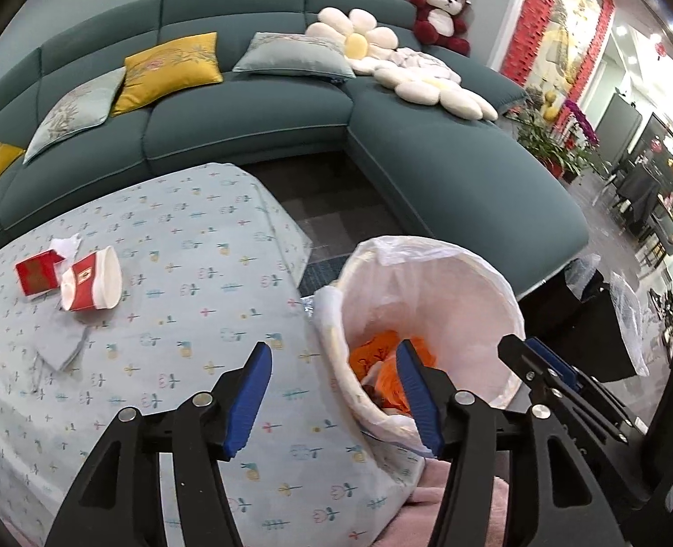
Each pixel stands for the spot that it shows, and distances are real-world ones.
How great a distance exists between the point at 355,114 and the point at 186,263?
774mm

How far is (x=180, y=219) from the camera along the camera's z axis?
34.0cm

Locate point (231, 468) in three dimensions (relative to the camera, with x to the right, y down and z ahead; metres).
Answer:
(-0.093, 0.175, 0.187)

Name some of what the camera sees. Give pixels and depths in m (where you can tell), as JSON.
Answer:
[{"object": "small red box", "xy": [36, 272]}, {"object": "white-lined trash bin", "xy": [465, 269], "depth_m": 0.348}, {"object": "crumpled tissue", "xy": [67, 245]}, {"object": "orange plastic bag", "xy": [376, 354], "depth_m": 0.449}, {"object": "clear liner", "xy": [629, 315]}, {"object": "teal corner sofa", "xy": [251, 114], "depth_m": 0.705}]

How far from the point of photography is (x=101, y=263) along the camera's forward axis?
236mm

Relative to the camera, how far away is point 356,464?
20.7cm

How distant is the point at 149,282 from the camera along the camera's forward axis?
0.28m

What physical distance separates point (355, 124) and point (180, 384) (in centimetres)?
87.3

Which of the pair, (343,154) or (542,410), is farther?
(343,154)

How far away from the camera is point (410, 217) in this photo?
680mm

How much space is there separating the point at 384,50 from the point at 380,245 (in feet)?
4.45

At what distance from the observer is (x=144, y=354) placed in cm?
23.0

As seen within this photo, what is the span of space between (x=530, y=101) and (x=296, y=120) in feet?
4.39

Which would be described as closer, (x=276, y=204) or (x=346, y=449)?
(x=346, y=449)

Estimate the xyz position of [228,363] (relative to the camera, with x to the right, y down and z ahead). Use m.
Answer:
(-0.106, 0.089, 0.245)

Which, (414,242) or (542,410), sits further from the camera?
(414,242)

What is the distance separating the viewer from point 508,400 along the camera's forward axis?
23.4cm

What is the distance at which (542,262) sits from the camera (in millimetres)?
537
